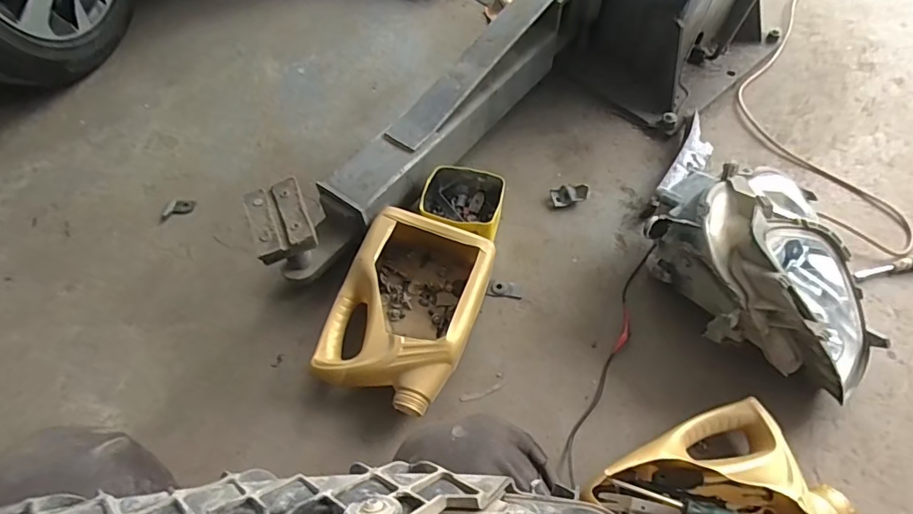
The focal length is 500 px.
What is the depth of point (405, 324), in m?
0.724
